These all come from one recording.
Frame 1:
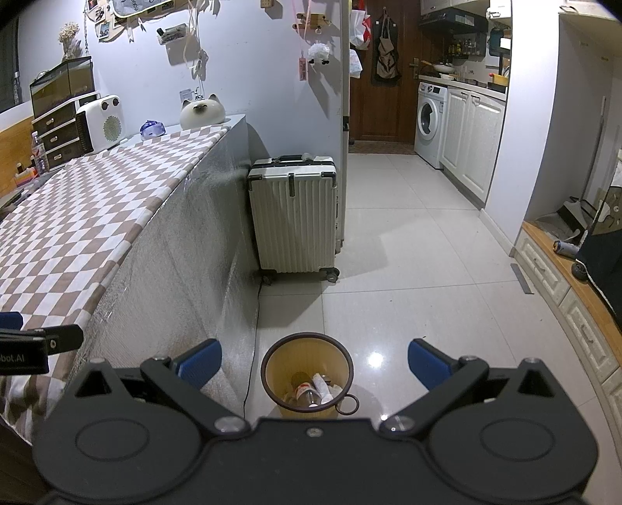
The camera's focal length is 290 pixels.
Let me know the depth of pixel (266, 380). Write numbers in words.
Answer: Seventy-one centimetres.
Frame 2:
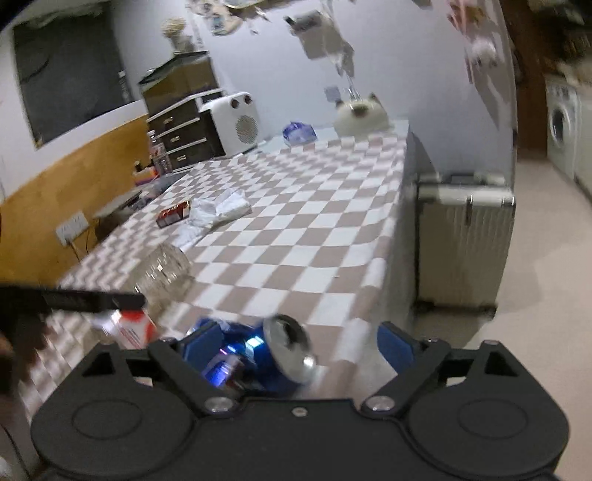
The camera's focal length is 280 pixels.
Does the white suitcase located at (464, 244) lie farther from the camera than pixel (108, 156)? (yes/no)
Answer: No.
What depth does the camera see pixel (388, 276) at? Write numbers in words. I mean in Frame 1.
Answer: One hundred thirty-eight centimetres.
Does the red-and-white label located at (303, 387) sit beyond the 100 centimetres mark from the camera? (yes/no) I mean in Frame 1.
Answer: No.
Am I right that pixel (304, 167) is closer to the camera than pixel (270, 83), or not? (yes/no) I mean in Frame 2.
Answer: Yes.
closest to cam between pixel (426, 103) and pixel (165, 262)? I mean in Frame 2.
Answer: Pixel (165, 262).
